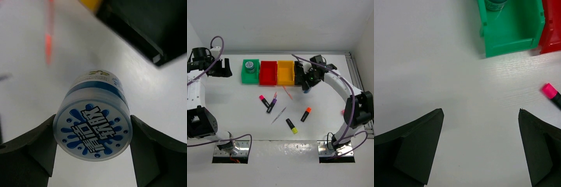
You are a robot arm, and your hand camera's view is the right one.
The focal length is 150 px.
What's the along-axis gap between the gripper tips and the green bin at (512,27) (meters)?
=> 0.272 meters
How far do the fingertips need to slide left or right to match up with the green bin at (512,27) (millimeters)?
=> 71 millimeters right
